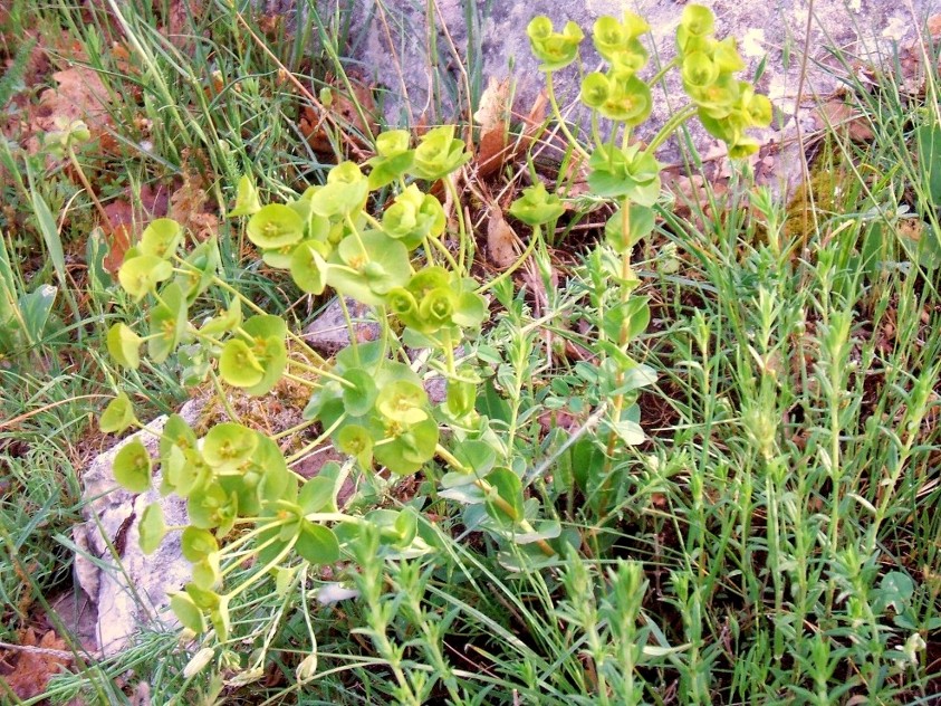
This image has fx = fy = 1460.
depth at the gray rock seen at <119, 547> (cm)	77.7
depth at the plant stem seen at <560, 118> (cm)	60.2
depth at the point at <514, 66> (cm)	91.3
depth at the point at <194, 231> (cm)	92.2
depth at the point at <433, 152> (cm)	59.5
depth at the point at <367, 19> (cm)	98.5
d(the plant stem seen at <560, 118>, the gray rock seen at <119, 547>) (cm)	34.8
